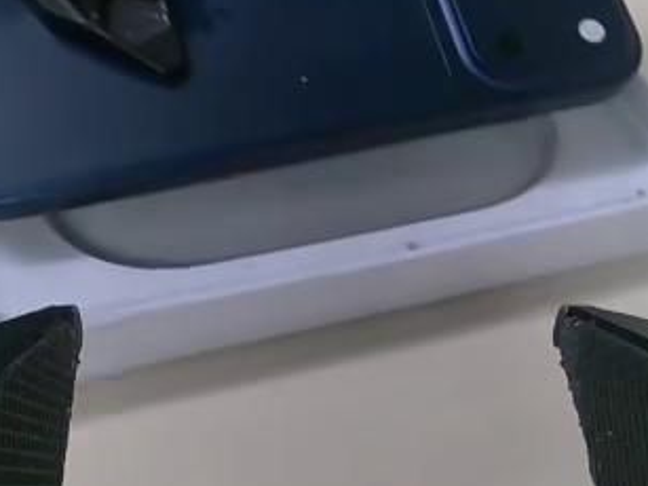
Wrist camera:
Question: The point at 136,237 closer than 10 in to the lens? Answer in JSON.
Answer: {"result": true}

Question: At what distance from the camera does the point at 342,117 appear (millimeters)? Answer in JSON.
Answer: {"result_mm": 178}

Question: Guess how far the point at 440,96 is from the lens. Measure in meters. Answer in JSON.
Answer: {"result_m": 0.184}

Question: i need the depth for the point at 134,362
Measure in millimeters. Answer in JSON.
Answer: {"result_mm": 167}

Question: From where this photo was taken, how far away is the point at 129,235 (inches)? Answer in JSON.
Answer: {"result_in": 7.3}

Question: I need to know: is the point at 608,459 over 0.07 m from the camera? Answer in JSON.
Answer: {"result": true}

